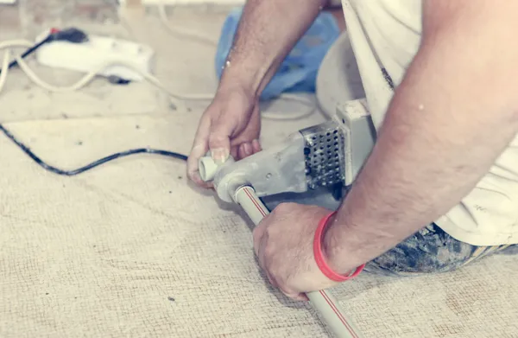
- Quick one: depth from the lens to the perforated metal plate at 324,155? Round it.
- 47 in
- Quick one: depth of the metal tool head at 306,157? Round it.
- 46 in
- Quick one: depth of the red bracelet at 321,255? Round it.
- 39 in
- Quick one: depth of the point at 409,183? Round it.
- 35 in
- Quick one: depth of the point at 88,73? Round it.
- 58 in
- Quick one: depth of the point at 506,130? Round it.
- 34 in
